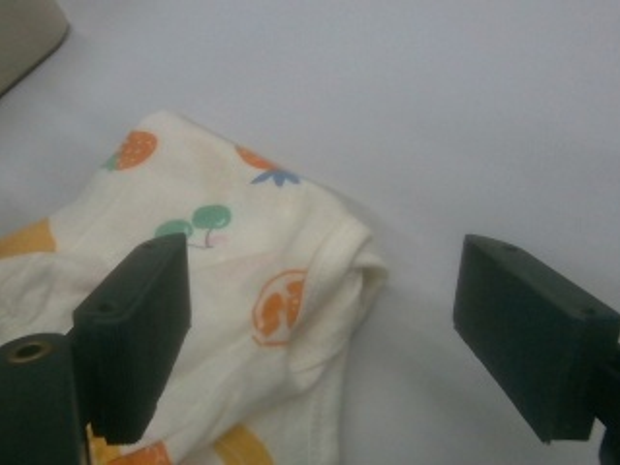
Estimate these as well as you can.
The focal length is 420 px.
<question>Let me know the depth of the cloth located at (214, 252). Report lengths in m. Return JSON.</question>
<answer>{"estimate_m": 0.164}</answer>
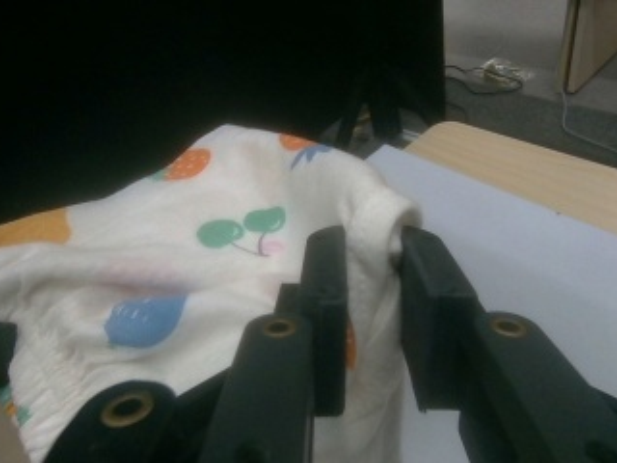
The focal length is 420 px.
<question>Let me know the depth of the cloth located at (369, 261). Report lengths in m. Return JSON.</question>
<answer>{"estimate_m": 0.090}</answer>
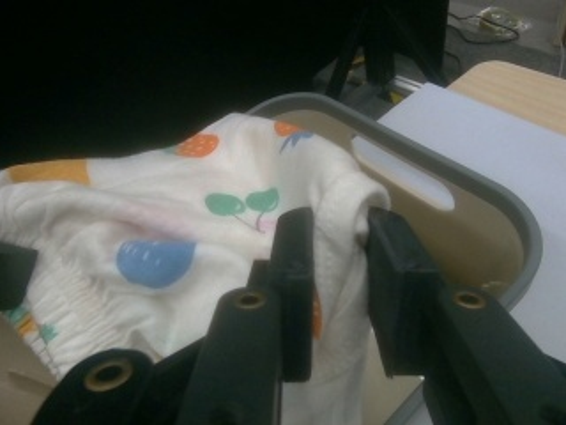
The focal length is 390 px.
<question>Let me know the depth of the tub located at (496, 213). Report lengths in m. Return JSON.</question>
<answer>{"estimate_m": 0.175}</answer>
